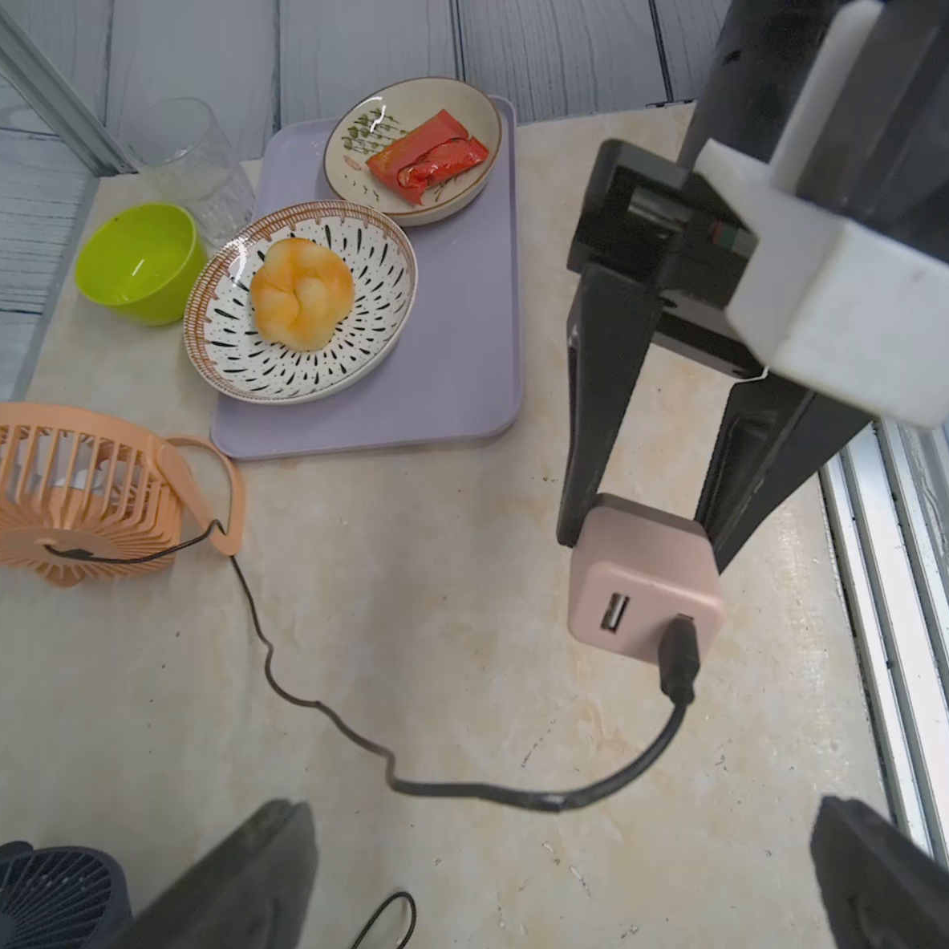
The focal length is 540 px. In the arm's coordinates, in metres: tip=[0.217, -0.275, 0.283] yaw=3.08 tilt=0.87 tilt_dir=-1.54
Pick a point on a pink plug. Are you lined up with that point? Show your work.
Pink plug: at (642, 559)
Where the gripper would land, going straight down: (596, 766)
Offset right in the picture ≈ 0.023 m
Offset up in the picture ≈ 0.054 m
Picture right, in the arm's axes = (cos(yaw), sin(yaw)) = (cos(3.08), sin(3.08)) = (-0.998, 0.062)
Picture up, in the arm's axes = (-sin(yaw), cos(yaw)) = (-0.062, -0.998)
Move = offset right × picture right + offset up × picture up = 0.023 × (-0.998, 0.062) + 0.054 × (-0.062, -0.998) = (-0.026, -0.052) m
New position = tip + move = (0.217, -0.275) + (-0.026, -0.052) = (0.191, -0.327) m
Length of the move = √((-0.026)² + (-0.052)²) = 0.058 m
Lined up (within 0.02 m)? 0.058 ≥ 0.02, so no
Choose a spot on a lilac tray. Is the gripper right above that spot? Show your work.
Lilac tray: at (444, 389)
Where the gripper would land, going straight down: (596, 766)
Offset right in the picture ≈ -0.113 m
Offset up in the picture ≈ 0.267 m
Picture right, in the arm's axes = (cos(yaw), sin(yaw)) = (cos(3.08), sin(3.08)) = (-0.998, 0.062)
Picture up, in the arm's axes = (-sin(yaw), cos(yaw)) = (-0.062, -0.998)
Move = offset right × picture right + offset up × picture up = -0.113 × (-0.998, 0.062) + 0.267 × (-0.062, -0.998) = (0.096, -0.273) m
New position = tip + move = (0.217, -0.275) + (0.096, -0.273) = (0.313, -0.548) m
Length of the move = √(0.096² + (-0.273)²) = 0.289 m
Lined up (within 0.02 m)? 0.289 ≥ 0.02, so no
